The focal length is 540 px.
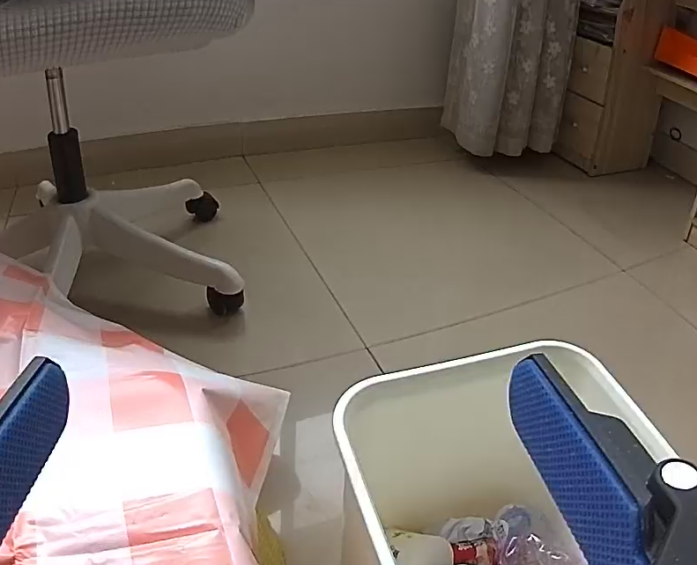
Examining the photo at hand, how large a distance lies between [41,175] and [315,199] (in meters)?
0.68

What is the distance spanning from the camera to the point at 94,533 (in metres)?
0.26

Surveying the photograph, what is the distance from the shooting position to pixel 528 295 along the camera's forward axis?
941mm

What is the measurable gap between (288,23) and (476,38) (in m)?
0.47

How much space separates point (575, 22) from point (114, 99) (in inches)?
47.19

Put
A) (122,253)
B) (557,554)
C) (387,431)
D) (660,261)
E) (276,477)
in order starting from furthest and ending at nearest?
(660,261)
(122,253)
(276,477)
(557,554)
(387,431)

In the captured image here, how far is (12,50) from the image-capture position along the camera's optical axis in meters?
0.40

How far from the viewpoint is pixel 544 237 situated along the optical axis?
1110 mm

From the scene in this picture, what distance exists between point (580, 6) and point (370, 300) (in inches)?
40.30

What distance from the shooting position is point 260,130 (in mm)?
1340

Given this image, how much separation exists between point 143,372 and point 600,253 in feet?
3.23

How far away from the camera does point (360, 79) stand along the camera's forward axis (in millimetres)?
1381

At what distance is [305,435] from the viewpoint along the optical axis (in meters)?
0.67

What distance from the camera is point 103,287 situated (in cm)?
86.3

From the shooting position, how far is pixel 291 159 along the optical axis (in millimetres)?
1354

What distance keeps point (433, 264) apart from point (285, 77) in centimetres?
64.9

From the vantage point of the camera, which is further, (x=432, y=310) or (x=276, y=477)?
(x=432, y=310)

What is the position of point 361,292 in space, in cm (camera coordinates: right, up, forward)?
(2.2, -1.7, 92.1)

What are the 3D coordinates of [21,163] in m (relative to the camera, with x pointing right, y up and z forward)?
(-0.794, 0.274, 1.129)

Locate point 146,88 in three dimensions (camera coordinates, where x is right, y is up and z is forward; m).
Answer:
(-0.479, 0.459, 1.173)

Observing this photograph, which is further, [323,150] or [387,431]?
[323,150]

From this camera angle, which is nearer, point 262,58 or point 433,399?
point 433,399

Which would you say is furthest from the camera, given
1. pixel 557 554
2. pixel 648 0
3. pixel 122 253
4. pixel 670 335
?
pixel 648 0
